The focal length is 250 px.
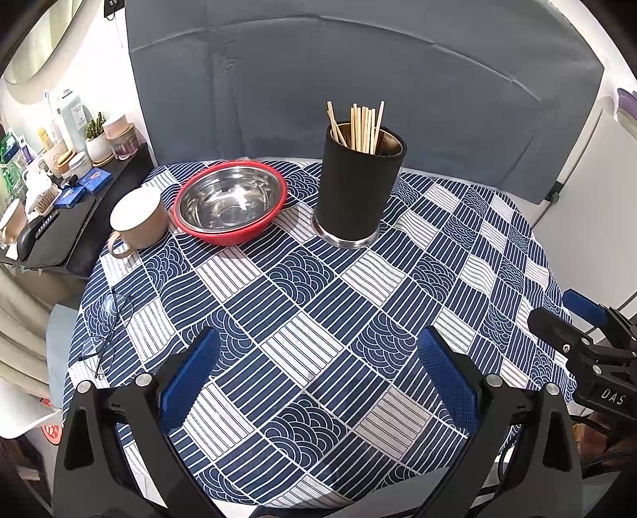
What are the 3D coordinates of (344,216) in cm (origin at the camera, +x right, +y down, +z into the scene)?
(3.8, -6.1, 34.3)

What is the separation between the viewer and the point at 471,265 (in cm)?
39.1

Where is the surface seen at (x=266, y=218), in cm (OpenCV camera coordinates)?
(-6.8, -5.5, 32.1)

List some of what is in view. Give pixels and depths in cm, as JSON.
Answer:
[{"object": "red bowl", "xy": [230, 205], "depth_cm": 39.1}, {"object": "tall black holder", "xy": [360, 191], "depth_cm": 30.1}]

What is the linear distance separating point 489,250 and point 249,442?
52.8 cm

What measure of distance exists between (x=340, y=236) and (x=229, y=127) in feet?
1.084

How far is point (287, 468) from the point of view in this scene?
0.196m

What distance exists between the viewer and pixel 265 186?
0.387 metres

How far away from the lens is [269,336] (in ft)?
0.953

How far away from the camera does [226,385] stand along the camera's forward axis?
24.7cm

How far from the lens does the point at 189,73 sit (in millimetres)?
321

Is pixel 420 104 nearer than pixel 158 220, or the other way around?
pixel 158 220

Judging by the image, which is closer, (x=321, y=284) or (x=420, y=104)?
(x=321, y=284)

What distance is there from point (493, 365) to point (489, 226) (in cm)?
32.9

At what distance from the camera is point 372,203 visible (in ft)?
1.058

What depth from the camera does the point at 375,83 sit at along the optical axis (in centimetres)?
36.5

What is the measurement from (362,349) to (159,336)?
0.269 metres
